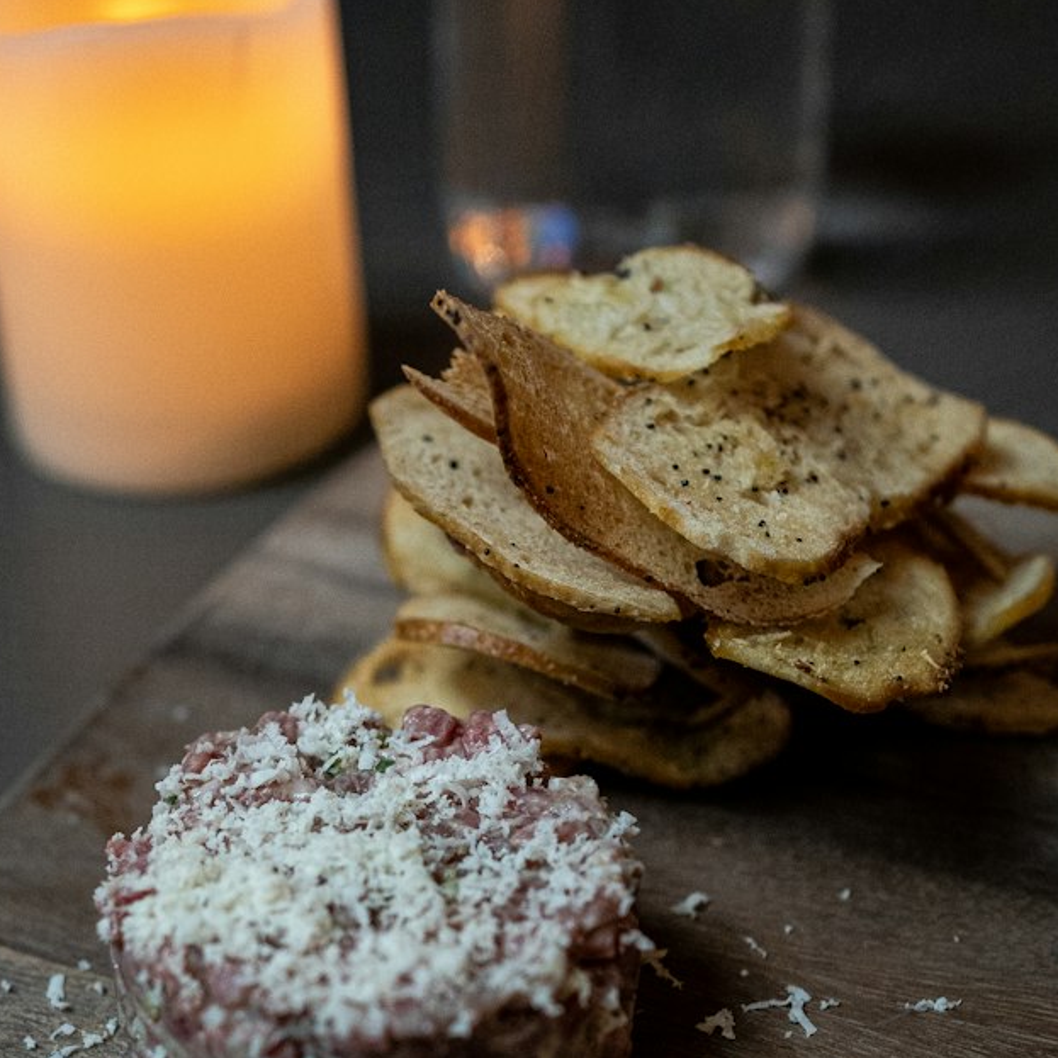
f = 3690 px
Q1. Assess if the stack of potato chips near (698, 527) is at a larger distance from the camera than the lit candle near (162, 189).
A1. No

Q2. Estimate the camera's range to the raw minced meat near (372, 955). In metres, please.
A2. 0.510

Q3. Report the depth value at the potato chip near (573, 719). In metres, please.
A3. 0.595

Q4. Determine whether the surface at (245, 56) is positioned at a distance of less than 1 m from the camera.
A4. Yes

Q5. Relative to the camera, is the surface at (1041, 892) farther off than the surface at (398, 270)?
A5. No

